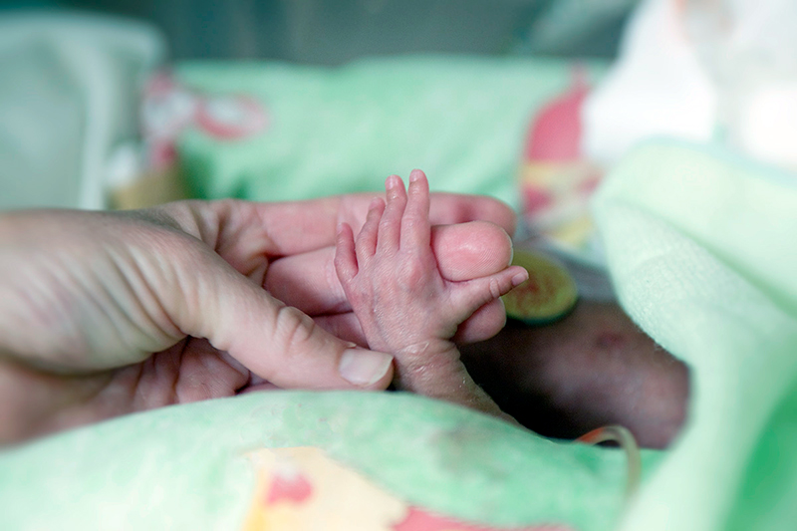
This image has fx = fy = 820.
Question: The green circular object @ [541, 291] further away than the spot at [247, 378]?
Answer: Yep.

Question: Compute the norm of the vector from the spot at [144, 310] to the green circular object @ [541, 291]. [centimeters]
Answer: Measured in 3D, the distance from the spot at [144, 310] to the green circular object @ [541, 291] is 12.1 centimetres.

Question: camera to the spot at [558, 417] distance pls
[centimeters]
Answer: The depth of the spot at [558, 417] is 21.3 centimetres.

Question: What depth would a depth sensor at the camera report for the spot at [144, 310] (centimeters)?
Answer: The estimated depth of the spot at [144, 310] from the camera is 19.3 centimetres.

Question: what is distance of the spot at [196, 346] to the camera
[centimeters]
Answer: The range from the camera to the spot at [196, 346] is 20.8 centimetres.

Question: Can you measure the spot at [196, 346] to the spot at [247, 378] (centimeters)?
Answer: Going straight from the spot at [196, 346] to the spot at [247, 378] covers 1.5 centimetres.

